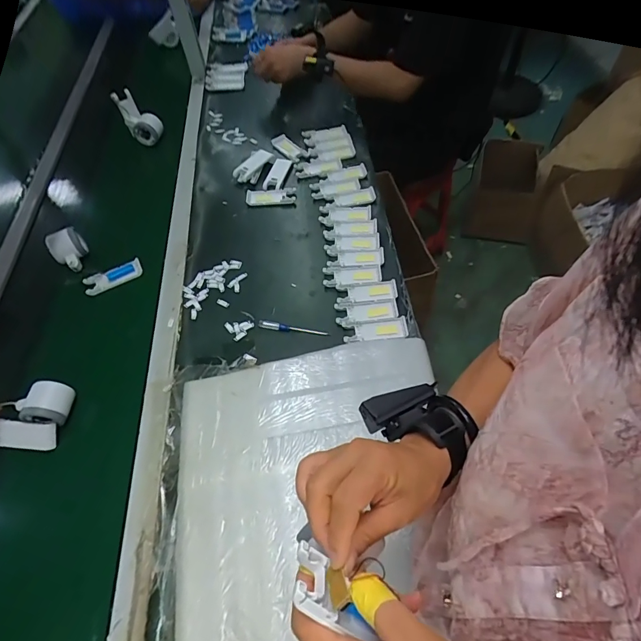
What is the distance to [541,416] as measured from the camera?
25.4 centimetres

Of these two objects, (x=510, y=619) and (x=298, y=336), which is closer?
(x=510, y=619)

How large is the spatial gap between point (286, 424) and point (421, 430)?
0.917 ft

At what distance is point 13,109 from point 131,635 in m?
1.483

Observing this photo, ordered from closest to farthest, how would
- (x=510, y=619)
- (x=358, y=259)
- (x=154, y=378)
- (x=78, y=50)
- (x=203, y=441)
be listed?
(x=510, y=619) < (x=203, y=441) < (x=154, y=378) < (x=358, y=259) < (x=78, y=50)

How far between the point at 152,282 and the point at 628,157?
1.853m

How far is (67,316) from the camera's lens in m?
0.730

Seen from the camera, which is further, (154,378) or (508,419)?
(154,378)

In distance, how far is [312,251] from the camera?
2.513 feet

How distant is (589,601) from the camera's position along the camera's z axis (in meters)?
0.210

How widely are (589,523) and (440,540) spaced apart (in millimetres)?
213

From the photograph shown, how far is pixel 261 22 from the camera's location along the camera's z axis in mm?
1284

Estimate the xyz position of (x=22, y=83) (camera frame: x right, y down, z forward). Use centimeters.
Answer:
(-94.6, -75.4, 127.2)

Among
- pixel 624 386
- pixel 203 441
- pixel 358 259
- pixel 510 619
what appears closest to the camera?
pixel 624 386

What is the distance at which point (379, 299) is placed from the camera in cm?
69.8

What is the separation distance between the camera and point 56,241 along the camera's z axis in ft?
2.473

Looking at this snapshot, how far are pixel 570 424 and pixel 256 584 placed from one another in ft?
1.377

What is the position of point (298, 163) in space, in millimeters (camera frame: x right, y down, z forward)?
(-49, -355, 903)

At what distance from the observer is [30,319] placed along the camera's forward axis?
0.718m

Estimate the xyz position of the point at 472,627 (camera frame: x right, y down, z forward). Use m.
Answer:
(0.102, 0.207, 0.271)

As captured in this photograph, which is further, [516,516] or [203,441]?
[203,441]

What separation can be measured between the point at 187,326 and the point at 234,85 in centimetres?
76.3

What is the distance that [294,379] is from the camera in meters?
0.620
